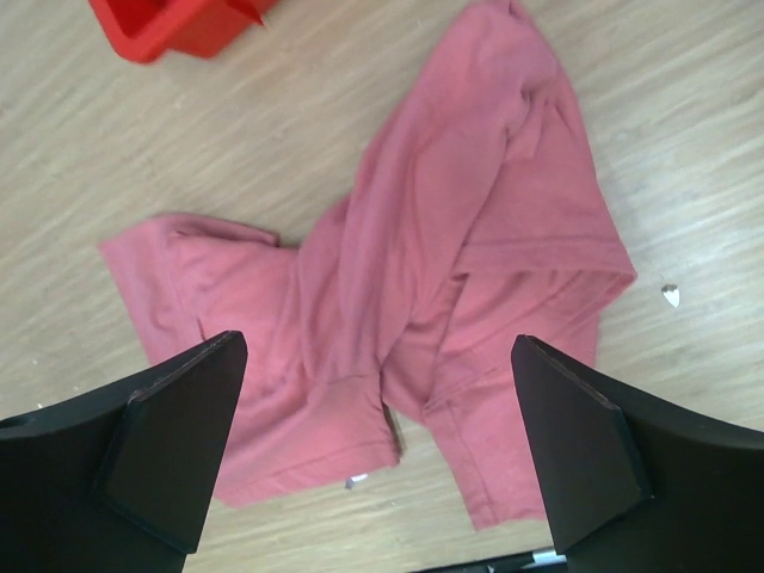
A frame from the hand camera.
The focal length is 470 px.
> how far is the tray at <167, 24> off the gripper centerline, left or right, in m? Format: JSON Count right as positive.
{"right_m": -0.131}
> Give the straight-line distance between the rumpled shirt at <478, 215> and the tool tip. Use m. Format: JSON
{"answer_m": 0.174}
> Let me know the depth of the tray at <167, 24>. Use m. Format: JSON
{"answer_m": 0.284}
